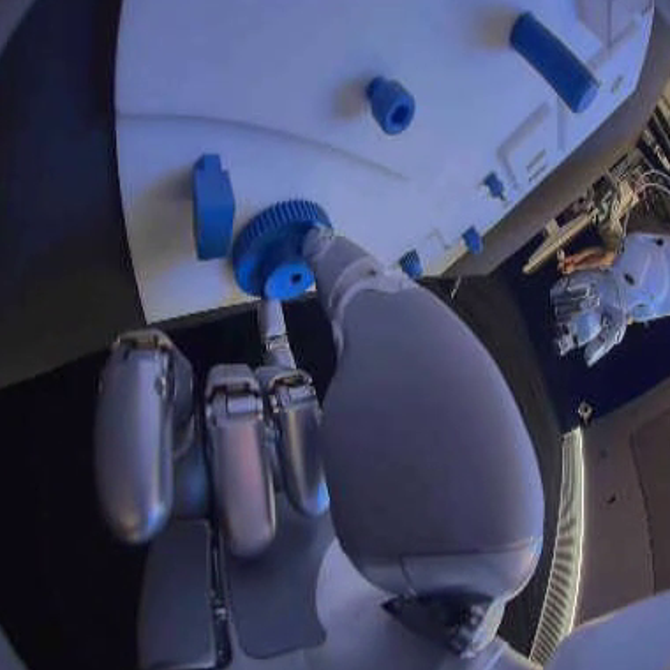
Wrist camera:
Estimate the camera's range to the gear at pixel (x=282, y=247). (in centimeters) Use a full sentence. The distance between the lens and the gear at pixel (x=282, y=247) is 12.0 cm.
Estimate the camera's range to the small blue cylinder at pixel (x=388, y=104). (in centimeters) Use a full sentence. The distance between the lens and the small blue cylinder at pixel (x=388, y=104) is 5.7 cm.
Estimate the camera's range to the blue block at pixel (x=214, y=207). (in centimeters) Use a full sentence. The distance between the lens and the blue block at pixel (x=214, y=207) is 6.2 cm.
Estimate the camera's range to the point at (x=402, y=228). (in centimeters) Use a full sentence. The distance between the lens and the point at (x=402, y=228) is 18.7 cm.
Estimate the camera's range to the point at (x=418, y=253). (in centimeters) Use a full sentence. The distance between the lens and the point at (x=418, y=253) is 24.9 cm.
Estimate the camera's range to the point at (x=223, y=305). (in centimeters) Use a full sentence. The distance between the lens and the point at (x=223, y=305) is 15.6 cm.
